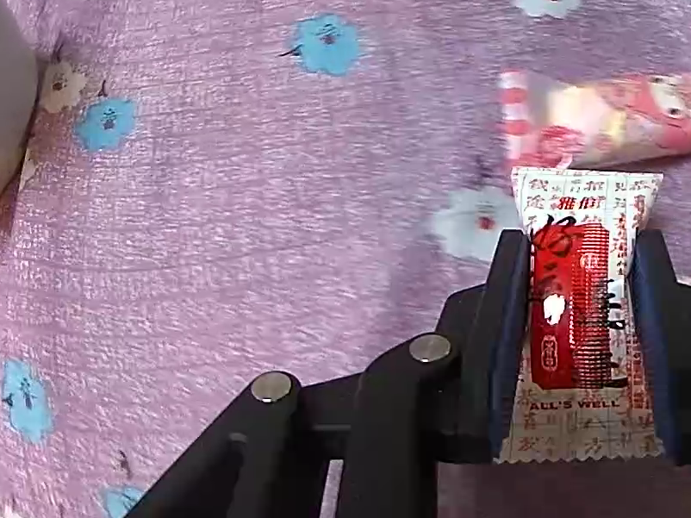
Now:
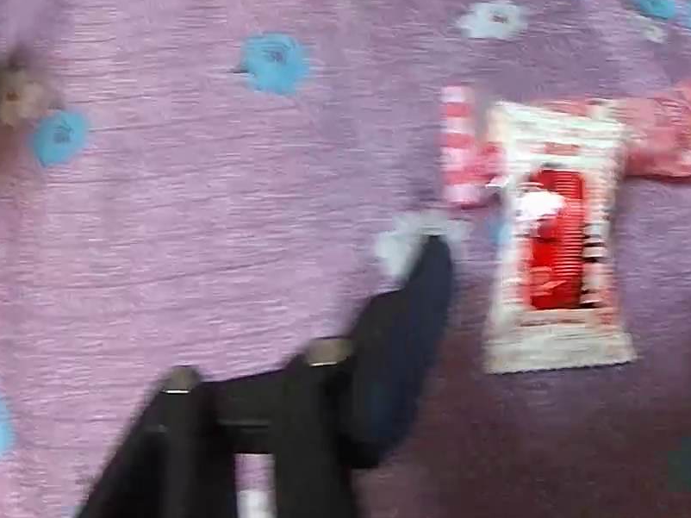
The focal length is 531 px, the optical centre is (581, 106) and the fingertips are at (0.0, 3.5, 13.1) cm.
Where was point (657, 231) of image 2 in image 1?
out of view
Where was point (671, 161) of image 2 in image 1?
out of view
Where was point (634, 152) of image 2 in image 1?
out of view
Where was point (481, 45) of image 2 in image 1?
[536, 23]
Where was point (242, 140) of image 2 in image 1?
[294, 122]
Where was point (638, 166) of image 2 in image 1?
out of view
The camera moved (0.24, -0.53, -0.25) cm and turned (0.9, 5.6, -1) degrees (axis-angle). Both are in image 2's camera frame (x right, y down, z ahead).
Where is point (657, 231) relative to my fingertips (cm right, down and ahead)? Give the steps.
Same point in image 1: out of view, so can't triangulate
Depth by eye ≈ 16.8 cm
Right of the camera = (x - centre x) × depth / focal length = (657 - 581) × 16.8 / 531 = 2.4 cm
Down from the camera = (y - centre y) × depth / focal length = (231 - 106) × 16.8 / 531 = 4.0 cm
From the fingertips = (right, down, depth) - fingertips = (2.4, 4.0, 16.8) - (0.0, 3.5, 13.1) = (2.4, 0.5, 3.7) cm
Would closing now pinch that exact spot? no
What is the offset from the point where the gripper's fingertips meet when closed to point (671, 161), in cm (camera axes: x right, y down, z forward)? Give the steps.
Same point in image 1: out of view, so can't triangulate
Depth by eye ≈ 17.3 cm
Right of the camera = (x - centre x) × depth / focal length = (671 - 581) × 17.3 / 531 = 2.9 cm
Down from the camera = (y - centre y) × depth / focal length = (161 - 106) × 17.3 / 531 = 1.8 cm
From the fingertips = (right, down, depth) - fingertips = (2.9, 1.8, 17.3) - (0.0, 3.5, 13.1) = (2.9, -1.7, 4.2) cm
Would closing now pinch that exact spot? no
